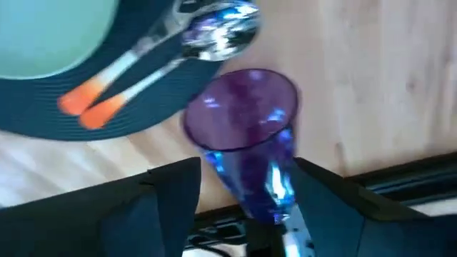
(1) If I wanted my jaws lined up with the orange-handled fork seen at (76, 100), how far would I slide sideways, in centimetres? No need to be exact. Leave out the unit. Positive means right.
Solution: -16
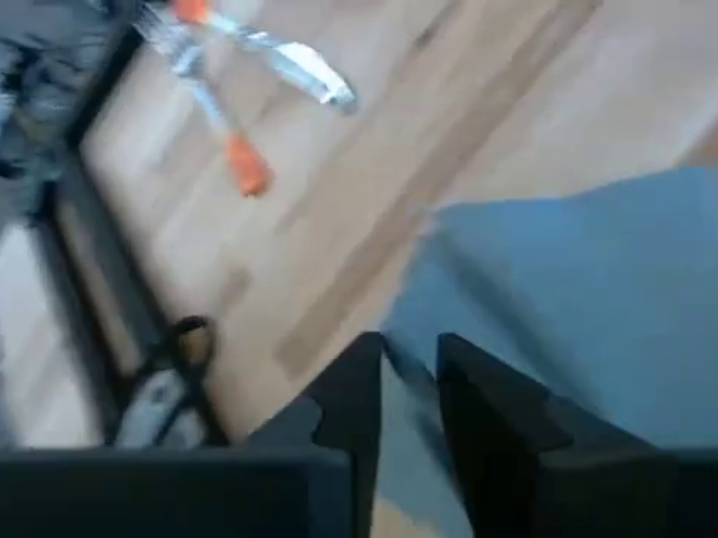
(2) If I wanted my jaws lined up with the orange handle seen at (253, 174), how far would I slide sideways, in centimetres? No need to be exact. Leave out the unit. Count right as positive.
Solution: -9
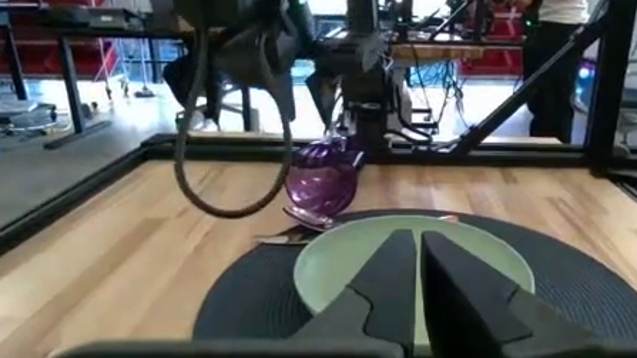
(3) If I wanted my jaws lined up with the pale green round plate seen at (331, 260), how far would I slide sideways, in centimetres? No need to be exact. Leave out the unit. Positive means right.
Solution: -6
